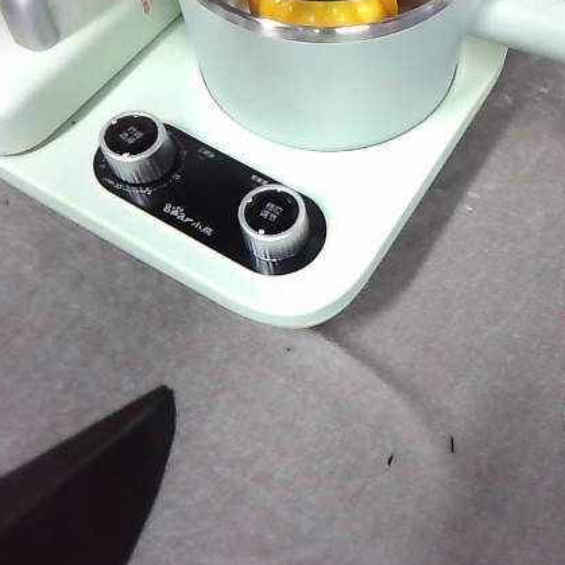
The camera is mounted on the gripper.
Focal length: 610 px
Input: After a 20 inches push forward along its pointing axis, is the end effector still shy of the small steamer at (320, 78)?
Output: No
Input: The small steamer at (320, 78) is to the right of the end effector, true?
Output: No
